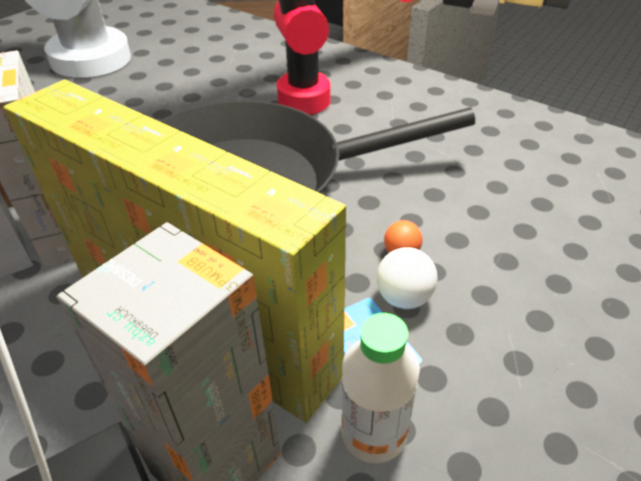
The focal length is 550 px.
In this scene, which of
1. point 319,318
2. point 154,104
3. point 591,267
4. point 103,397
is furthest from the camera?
point 154,104

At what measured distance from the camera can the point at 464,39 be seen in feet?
7.469

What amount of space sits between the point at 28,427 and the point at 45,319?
23.9 cm

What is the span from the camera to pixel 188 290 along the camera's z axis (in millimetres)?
281

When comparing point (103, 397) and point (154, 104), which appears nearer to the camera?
point (103, 397)

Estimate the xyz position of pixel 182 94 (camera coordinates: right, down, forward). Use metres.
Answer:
(-0.201, -0.215, 0.830)

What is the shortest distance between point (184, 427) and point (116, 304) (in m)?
0.076

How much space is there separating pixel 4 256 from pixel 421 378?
41.0 centimetres

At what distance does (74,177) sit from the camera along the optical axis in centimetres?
43.1

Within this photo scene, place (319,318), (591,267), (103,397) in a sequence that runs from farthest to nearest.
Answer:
(591,267), (103,397), (319,318)

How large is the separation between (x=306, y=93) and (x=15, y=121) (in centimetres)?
40.2

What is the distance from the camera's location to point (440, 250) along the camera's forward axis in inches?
22.93

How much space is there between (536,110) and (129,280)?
68.1cm

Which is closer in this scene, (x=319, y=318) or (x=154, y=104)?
(x=319, y=318)

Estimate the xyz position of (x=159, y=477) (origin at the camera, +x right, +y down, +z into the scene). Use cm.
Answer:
(-11.3, 16.8, 40.3)

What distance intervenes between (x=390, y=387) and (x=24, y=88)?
0.409 m

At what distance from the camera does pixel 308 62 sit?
29.28 inches

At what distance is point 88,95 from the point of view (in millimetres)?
444

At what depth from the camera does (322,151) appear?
26.49 inches

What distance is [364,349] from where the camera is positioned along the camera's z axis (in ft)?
1.142

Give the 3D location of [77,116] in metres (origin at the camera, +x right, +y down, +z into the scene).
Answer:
(-0.177, -0.091, 0.422)

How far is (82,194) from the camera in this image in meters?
0.441
